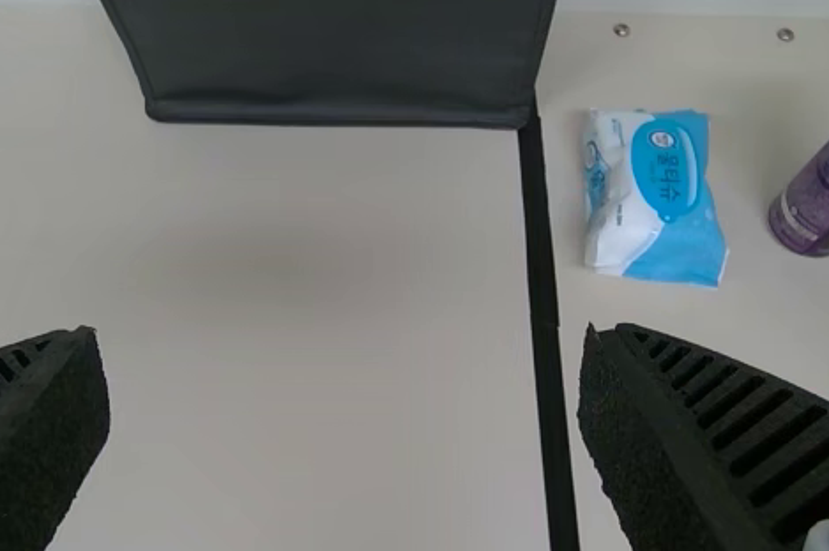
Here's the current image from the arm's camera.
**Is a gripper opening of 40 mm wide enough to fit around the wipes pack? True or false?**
false

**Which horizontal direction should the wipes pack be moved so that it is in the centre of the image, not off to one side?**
left

